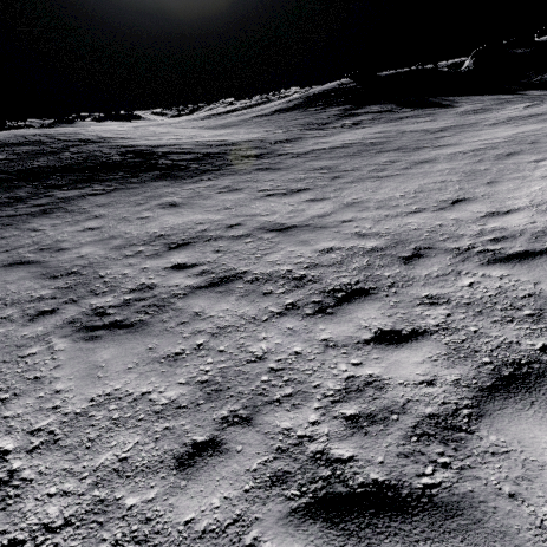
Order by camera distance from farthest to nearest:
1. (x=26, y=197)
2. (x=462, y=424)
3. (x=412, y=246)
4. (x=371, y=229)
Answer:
1. (x=26, y=197)
2. (x=371, y=229)
3. (x=412, y=246)
4. (x=462, y=424)

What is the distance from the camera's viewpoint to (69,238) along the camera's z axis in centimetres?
915

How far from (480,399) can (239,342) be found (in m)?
2.51

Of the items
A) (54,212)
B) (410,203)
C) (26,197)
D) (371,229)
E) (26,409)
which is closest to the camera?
(26,409)

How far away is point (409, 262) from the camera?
5.78 metres

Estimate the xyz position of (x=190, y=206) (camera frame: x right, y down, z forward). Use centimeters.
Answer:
(-231, -191, 1032)

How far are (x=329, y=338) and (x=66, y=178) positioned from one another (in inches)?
563

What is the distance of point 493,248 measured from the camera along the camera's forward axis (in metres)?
5.65

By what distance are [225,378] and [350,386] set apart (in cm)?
129

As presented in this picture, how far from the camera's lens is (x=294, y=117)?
83.5 feet

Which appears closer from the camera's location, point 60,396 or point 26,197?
point 60,396

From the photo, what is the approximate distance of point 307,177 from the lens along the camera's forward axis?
1154cm

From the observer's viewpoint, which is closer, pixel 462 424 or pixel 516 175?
pixel 462 424

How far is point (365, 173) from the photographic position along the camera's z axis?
11.2 metres

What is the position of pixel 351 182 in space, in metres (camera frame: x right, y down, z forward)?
(2.19, -2.60, 10.50)

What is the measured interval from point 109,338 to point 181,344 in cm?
112

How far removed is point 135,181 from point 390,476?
13340 millimetres

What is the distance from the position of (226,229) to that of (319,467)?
604 cm

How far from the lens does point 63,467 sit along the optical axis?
11.2 ft

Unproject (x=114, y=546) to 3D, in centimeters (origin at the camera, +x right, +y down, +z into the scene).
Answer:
(-109, 184, 277)

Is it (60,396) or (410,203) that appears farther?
(410,203)

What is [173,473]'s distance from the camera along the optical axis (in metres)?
3.21

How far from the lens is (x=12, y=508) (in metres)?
3.13
